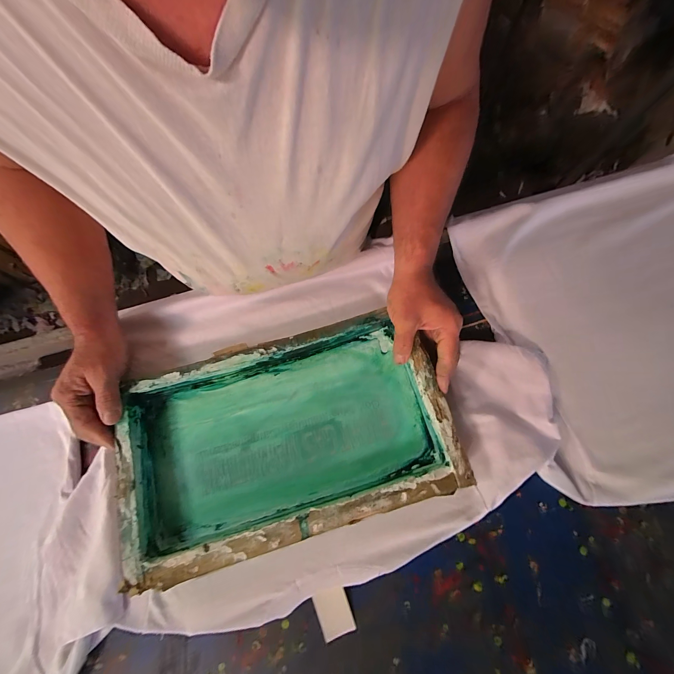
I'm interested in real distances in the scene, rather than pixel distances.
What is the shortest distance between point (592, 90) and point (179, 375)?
88.52 inches

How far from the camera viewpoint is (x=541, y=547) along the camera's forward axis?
0.370 meters

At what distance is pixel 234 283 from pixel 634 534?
0.609 metres

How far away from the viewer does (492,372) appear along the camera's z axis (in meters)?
0.405

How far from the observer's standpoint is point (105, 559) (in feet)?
1.158

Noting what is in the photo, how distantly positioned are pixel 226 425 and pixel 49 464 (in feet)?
0.865

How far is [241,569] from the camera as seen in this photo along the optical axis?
1.128 ft

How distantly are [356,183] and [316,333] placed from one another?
186 millimetres

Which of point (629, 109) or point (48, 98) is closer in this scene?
point (48, 98)

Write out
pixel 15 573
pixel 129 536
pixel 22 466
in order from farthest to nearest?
pixel 22 466 > pixel 15 573 > pixel 129 536

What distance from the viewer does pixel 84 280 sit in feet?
1.212

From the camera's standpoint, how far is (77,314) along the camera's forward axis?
357 millimetres

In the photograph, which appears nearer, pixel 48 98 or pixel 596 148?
pixel 48 98

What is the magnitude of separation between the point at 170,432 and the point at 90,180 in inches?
12.05

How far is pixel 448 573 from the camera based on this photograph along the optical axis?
1.198 feet

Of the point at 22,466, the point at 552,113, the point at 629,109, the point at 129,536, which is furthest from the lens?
the point at 552,113

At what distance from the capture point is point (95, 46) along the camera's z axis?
0.512 feet

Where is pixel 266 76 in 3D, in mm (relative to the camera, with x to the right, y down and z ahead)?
(-45, -167, 185)

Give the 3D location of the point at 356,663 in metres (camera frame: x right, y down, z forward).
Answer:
(0.023, 0.380, 0.337)

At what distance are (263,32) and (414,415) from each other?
393 mm

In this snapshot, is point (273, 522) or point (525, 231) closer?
point (273, 522)

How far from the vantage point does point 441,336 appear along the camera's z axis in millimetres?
358

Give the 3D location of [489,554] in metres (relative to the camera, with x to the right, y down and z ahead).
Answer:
(0.195, 0.278, 0.369)
